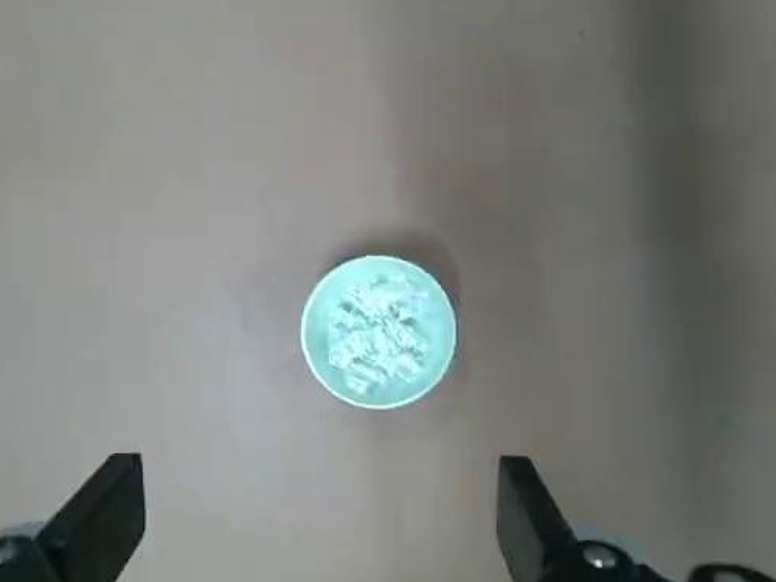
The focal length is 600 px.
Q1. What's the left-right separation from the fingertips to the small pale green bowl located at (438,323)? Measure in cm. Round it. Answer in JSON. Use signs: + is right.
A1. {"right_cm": 8}

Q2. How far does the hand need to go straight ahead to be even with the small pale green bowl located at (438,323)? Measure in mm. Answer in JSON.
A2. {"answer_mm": 392}

